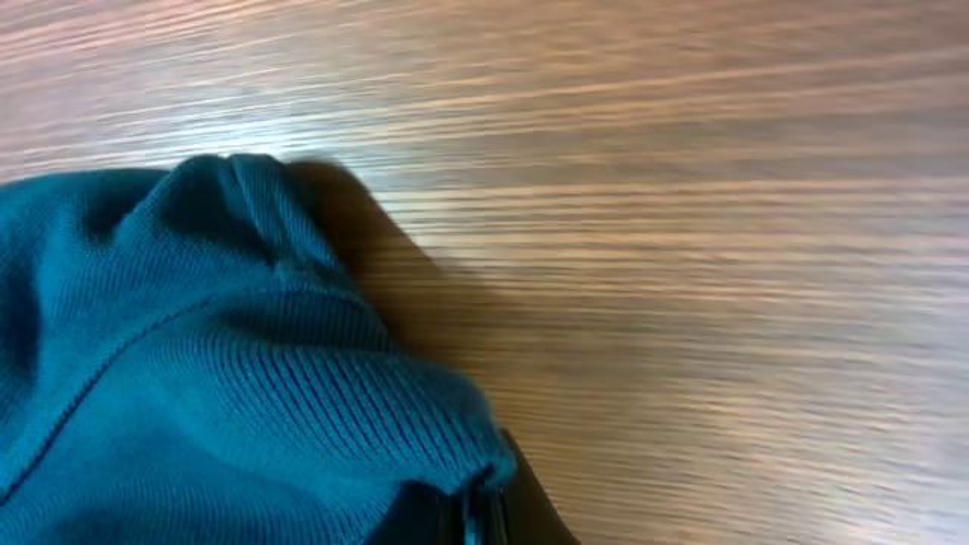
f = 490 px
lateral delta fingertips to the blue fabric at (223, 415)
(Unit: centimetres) 5.4 centimetres left
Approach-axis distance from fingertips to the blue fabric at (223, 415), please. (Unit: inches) approx. 0.4 inches
